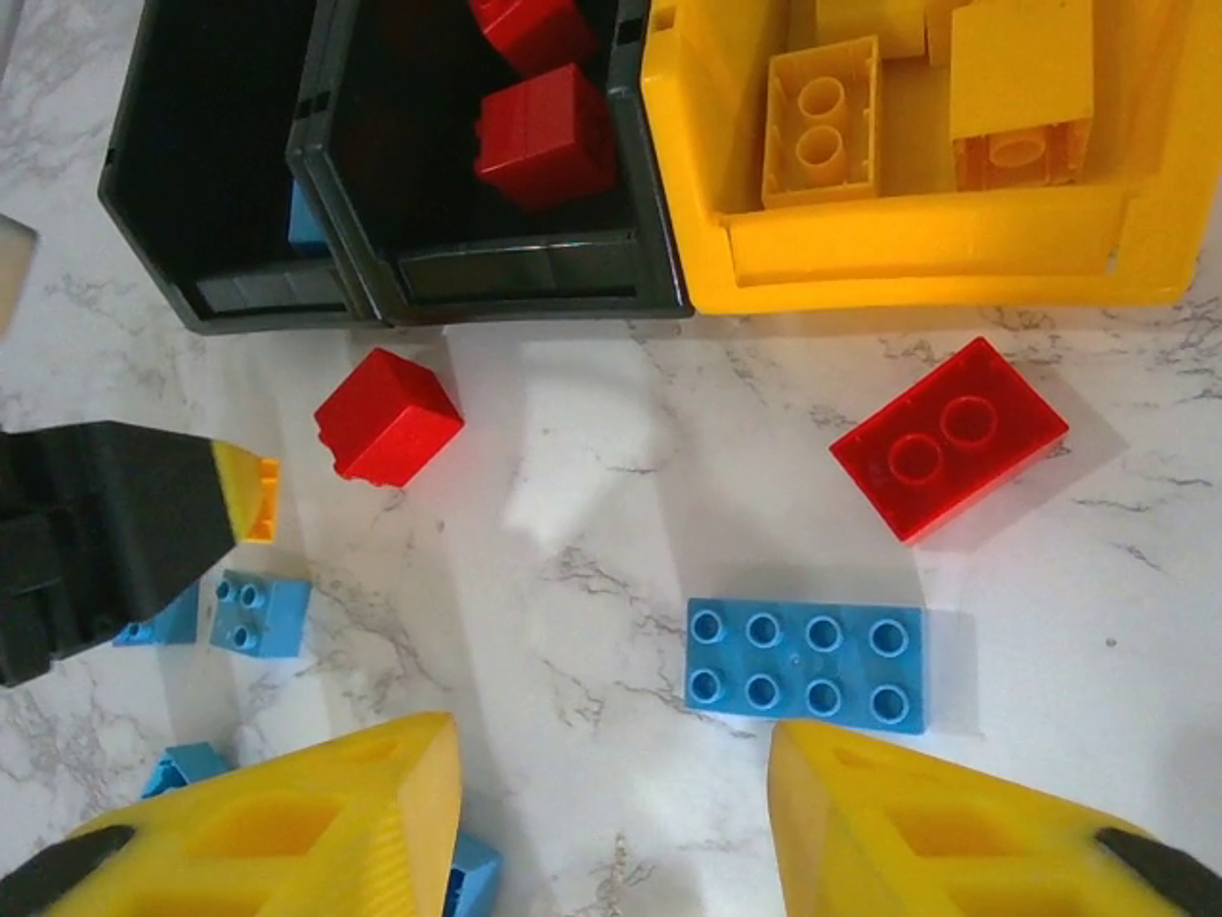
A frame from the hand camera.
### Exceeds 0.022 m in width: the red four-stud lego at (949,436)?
Yes

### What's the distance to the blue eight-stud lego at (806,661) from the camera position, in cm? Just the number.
19.8

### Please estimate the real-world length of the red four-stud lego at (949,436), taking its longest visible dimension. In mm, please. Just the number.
47

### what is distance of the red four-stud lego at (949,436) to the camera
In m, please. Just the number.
0.191

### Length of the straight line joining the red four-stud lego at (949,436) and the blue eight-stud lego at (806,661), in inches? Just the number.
2.7

